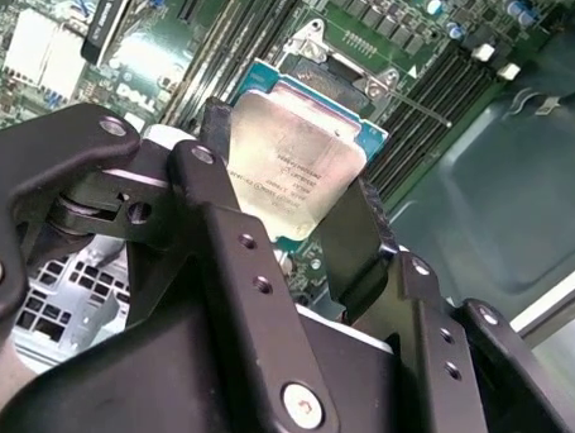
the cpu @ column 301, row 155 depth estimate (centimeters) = 15.0
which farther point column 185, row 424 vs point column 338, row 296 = point column 338, row 296
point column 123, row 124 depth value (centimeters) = 10.7
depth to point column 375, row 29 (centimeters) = 29.3
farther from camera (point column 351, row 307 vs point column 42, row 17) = point column 42, row 17
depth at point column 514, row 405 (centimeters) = 10.5
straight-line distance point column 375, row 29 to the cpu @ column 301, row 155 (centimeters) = 17.5
